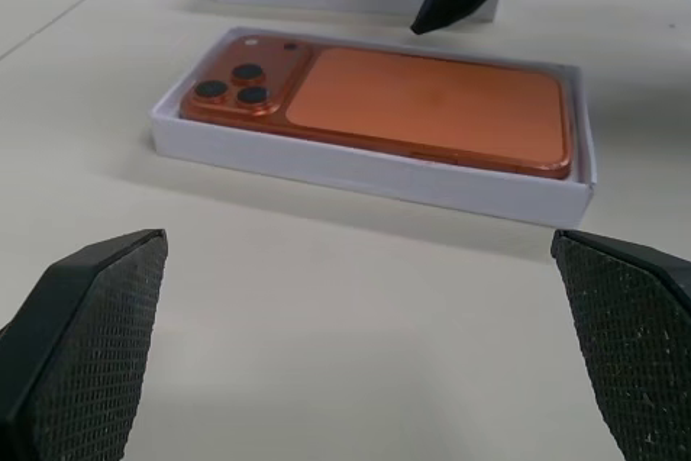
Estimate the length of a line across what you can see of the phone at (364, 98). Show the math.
True size ≈ 15.6 cm
Edges: (199, 75), (569, 128)
Apparent size = sqrt((569 - 199)^2 + (128 - 75)^2) = 374 px
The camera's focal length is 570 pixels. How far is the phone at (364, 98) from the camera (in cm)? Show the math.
Distance = focal length * true size / apparent size = 570 * 15.6 / 374 = 23.8 cm
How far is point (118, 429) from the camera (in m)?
0.078
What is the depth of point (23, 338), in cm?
6.4
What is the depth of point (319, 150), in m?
0.221
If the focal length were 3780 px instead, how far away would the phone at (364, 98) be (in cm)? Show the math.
Distance = focal length * true size / apparent size = 3780 * 15.6 / 374 = 157.7 cm
